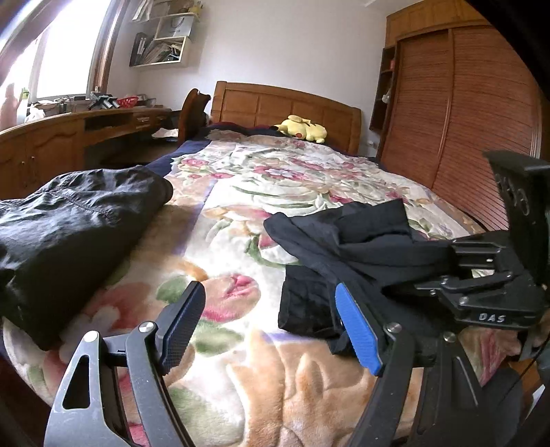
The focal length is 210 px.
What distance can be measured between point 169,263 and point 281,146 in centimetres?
130.2

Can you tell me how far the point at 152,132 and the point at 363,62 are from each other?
2.046 metres

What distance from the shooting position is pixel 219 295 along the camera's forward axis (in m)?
0.218

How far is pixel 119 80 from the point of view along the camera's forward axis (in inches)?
43.46

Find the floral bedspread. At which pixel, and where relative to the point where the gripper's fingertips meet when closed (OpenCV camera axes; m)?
(248,192), offset (-0.053, -0.133, 0.390)

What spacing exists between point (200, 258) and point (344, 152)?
1.742 metres

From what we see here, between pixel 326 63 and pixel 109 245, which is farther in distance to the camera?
pixel 326 63

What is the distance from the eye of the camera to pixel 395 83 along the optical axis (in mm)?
1251

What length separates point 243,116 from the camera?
1.650 m

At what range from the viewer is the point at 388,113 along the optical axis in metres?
1.407

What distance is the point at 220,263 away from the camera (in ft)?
0.888

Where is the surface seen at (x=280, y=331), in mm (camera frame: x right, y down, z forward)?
(11, 94, 187)

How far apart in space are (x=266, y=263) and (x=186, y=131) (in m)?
1.137

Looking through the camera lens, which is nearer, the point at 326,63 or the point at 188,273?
the point at 188,273

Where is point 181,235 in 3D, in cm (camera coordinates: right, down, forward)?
(-13.5, 0.6, 31.0)

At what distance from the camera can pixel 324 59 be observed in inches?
57.61

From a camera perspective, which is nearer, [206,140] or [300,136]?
[206,140]

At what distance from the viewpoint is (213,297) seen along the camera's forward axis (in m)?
0.213
